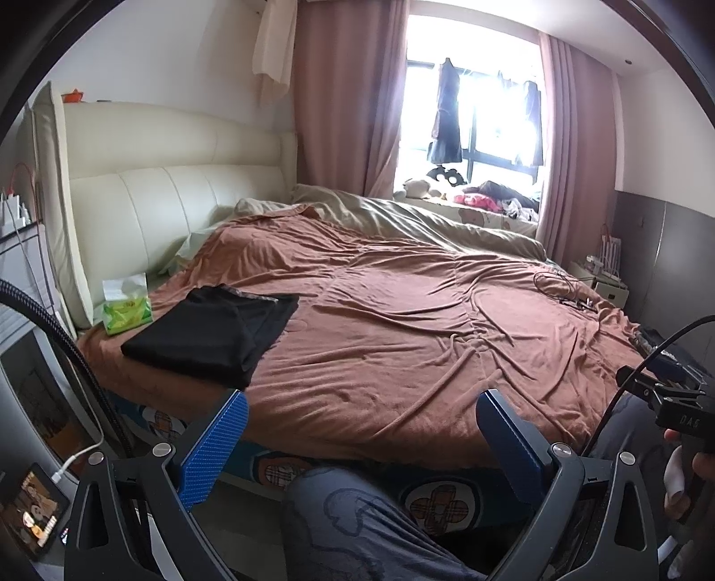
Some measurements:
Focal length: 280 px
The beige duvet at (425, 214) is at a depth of 137.8 cm.
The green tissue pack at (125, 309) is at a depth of 44.0 cm.
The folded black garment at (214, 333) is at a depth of 43.6 cm.
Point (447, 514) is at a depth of 40.8 cm.
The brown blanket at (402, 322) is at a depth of 59.6 cm.
